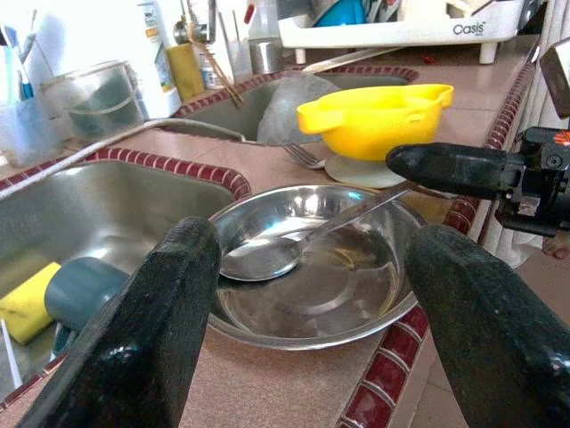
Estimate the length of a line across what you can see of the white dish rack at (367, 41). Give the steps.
True size ≈ 44.5 cm
Edges: (287, 47), (516, 30)
Apparent size = √((516 − 287)² + (47 − 30)²) = 230 px
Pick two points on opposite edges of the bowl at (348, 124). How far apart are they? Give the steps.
True size ≈ 11.6 cm
Edges: (299, 127), (439, 120)
Apparent size = √((439 − 299)² + (127 − 120)²) = 140 px
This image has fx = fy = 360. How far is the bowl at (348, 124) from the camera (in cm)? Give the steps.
Distance from the camera = focal length × true size / apparent size = 360 × 11.6 / 140 = 29.8 cm
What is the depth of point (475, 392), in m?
0.071
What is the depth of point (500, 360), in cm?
6.3
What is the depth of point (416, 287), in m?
0.098
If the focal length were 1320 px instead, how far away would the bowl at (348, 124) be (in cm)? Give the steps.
Distance from the camera = focal length × true size / apparent size = 1320 × 11.6 / 140 = 109.4 cm
